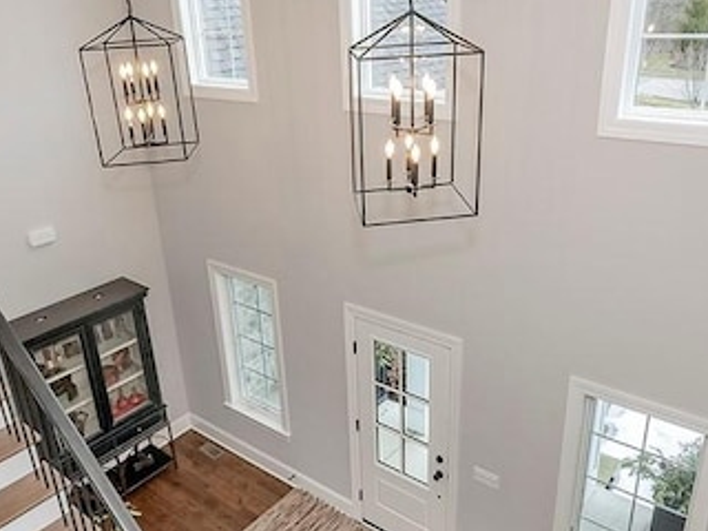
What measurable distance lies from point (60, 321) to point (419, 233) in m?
2.90

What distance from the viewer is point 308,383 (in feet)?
17.7

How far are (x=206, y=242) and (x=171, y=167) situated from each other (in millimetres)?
696

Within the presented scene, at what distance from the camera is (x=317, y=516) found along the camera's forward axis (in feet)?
18.2

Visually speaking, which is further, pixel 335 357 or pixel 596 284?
pixel 335 357

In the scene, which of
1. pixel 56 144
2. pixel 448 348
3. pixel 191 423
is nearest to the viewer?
pixel 448 348

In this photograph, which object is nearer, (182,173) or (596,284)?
(596,284)

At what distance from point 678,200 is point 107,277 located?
444 centimetres

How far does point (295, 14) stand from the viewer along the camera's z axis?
4186 millimetres

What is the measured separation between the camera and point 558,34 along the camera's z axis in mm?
3210

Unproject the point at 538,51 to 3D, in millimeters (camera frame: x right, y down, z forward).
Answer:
(890, -1033, 3302)

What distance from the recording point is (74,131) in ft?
17.0

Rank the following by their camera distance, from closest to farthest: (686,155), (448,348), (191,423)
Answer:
(686,155), (448,348), (191,423)

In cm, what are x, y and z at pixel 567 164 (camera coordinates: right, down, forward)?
(106, -50, 339)

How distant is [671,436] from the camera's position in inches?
145

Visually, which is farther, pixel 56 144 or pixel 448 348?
pixel 56 144

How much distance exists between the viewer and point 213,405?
6.35 meters

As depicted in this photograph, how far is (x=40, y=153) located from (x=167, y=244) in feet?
4.43

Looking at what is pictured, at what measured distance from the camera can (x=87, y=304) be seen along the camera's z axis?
535 centimetres

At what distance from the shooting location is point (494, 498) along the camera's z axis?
14.6 feet

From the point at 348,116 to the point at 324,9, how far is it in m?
0.64

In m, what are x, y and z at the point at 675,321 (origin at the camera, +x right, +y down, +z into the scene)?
(1.55, 0.28, 3.30)

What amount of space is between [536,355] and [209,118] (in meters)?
2.94
